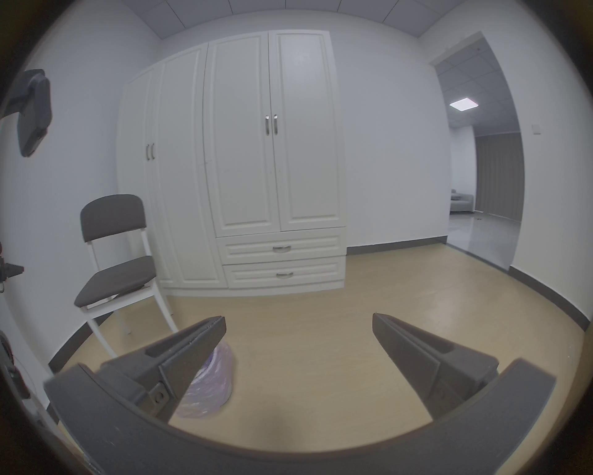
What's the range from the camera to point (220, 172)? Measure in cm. About 81.1 centimeters
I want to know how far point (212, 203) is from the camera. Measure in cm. About 85.6 centimeters
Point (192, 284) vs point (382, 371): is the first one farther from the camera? Yes
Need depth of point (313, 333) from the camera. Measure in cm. About 73.0 centimeters
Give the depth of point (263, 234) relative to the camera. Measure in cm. About 92.3 centimeters
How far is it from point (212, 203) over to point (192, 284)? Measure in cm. About 60.9 centimeters
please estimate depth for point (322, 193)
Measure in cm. About 88.1 centimeters
